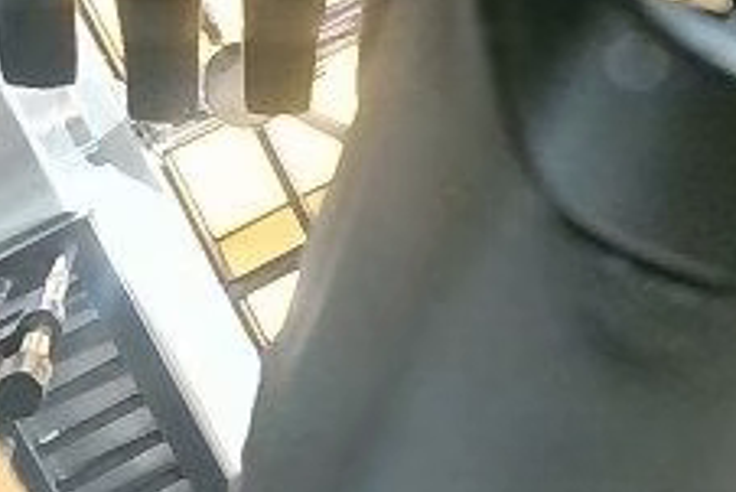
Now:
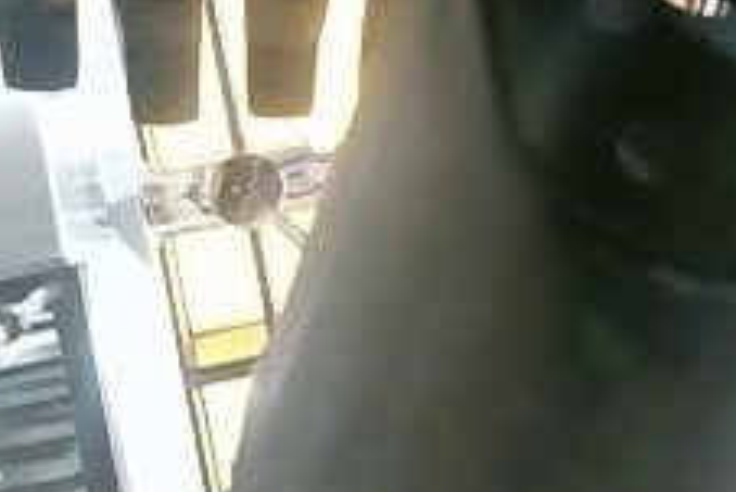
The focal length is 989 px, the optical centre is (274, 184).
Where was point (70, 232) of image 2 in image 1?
[61, 174]
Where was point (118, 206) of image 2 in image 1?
[107, 137]
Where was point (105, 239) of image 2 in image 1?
[102, 173]
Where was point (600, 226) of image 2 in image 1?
on the gripper
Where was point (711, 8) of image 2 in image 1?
on the gripper
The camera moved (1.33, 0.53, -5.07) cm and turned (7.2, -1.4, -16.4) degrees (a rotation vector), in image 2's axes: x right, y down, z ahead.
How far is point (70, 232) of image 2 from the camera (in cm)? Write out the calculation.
Same point in image 1: (61, 174)
Lens distortion: small
With the camera's turn undone = (61, 174) rotated by (-7.2, 1.4, 16.4) degrees = (79, 240)
Parallax in x = 79 − 70 = 9 px, too small to triangulate
Estimated depth ≈ 52.5 cm
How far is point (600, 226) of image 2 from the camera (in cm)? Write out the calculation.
Same point in image 1: it moves with the camera, so can't triangulate
Estimated depth ≈ 5.0 cm
